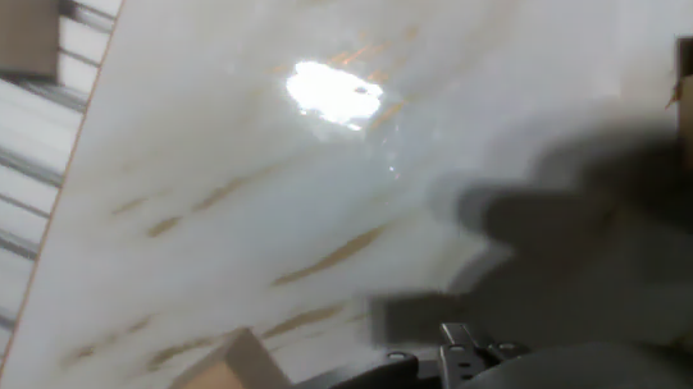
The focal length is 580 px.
- please estimate depth for the point at 495,33
In inches, please.
- Looks like 11.6 inches.
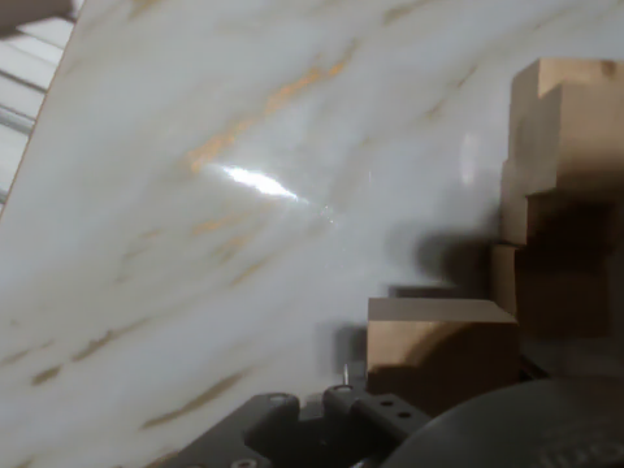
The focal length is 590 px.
- please estimate depth for the point at 109,237
In inches, please.
- Looks like 14.3 inches.
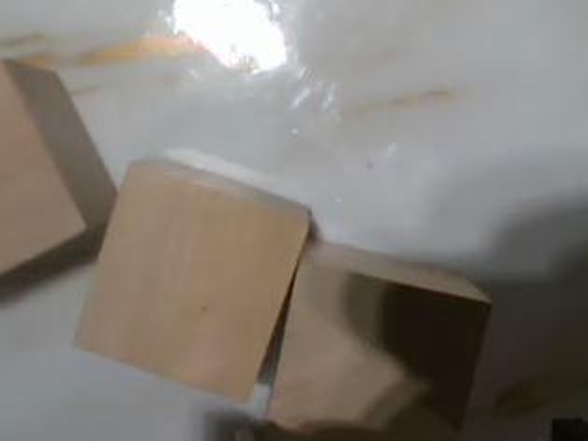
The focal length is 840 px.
- please estimate depth for the point at 224,238
In inches, please.
- Looks like 8.3 inches.
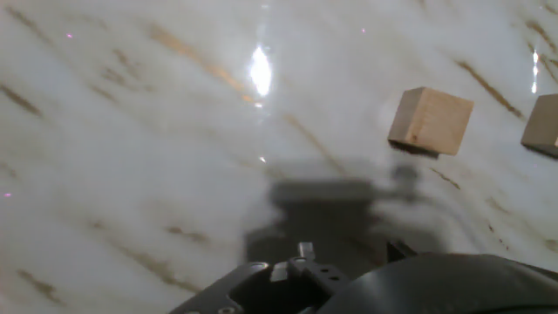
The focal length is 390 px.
- please estimate depth for the point at 227,57
In inches, please.
- Looks like 14.9 inches.
